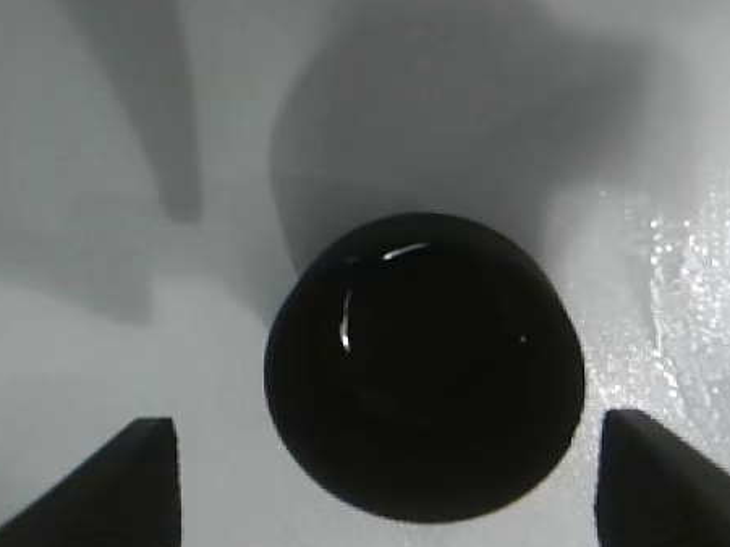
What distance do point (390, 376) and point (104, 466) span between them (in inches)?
3.11

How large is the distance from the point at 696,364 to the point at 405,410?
6.2cm

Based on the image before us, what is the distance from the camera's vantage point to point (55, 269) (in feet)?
0.582

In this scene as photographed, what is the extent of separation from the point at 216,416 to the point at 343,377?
37mm

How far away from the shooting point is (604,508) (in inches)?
4.59

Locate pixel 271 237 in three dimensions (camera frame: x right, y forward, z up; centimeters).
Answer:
(-2.0, 17.1, 0.8)

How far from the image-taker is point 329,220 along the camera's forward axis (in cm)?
16.9

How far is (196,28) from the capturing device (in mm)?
157

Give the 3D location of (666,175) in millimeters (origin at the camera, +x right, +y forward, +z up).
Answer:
(59, 160, 19)

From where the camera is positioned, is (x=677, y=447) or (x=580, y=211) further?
(x=580, y=211)

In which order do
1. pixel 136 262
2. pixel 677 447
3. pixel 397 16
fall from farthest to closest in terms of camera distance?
pixel 136 262, pixel 397 16, pixel 677 447

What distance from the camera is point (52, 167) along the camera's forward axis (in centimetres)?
16.9

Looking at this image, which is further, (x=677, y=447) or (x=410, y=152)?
(x=410, y=152)

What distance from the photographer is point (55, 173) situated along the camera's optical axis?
170 millimetres

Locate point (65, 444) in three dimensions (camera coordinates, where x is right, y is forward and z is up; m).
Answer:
(-0.070, 0.193, -0.040)

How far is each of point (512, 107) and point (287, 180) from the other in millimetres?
48

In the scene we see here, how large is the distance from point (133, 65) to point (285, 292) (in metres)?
0.056

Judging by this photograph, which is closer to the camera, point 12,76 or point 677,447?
point 677,447

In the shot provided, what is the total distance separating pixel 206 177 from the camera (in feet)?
0.550

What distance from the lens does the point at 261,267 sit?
17.3 cm

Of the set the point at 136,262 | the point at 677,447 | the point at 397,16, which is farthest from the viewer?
the point at 136,262

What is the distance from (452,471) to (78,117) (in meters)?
0.104

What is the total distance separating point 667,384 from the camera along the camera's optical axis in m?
0.175
